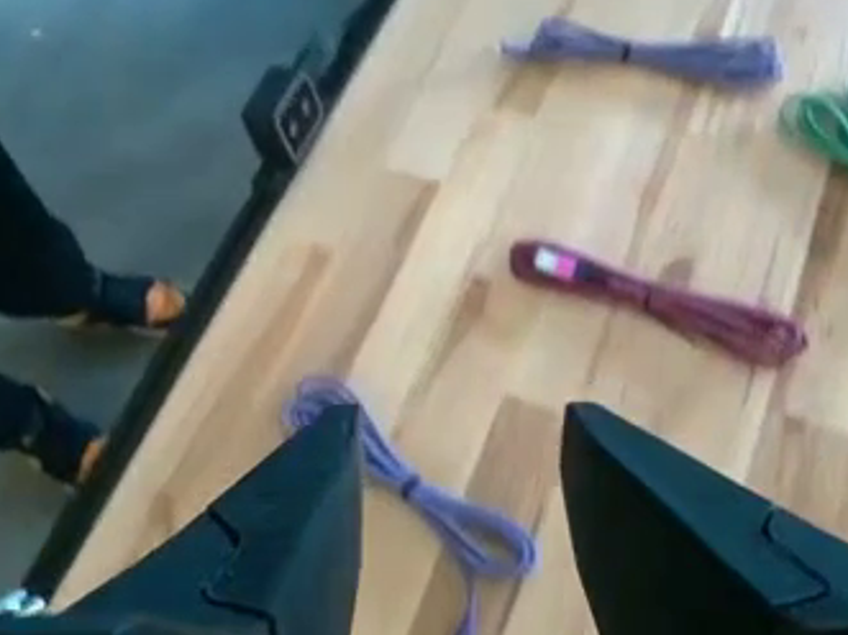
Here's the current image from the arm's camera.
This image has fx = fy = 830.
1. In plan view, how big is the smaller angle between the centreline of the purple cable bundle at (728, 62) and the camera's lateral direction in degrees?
around 15°
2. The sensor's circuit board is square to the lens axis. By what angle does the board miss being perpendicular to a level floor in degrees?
around 64°
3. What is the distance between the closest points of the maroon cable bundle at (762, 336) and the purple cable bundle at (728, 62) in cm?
around 15.3 cm
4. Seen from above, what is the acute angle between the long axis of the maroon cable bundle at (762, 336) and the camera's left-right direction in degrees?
around 24°
